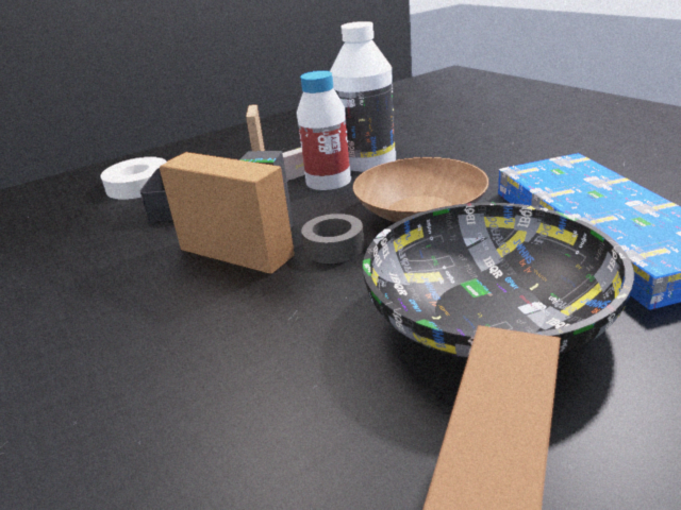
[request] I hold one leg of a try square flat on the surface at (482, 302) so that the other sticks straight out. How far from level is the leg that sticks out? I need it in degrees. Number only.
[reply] 90
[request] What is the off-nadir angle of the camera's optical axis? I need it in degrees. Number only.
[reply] 60
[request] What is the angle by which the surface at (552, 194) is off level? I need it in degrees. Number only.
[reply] 0
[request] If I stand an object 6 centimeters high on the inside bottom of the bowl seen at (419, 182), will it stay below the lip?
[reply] no
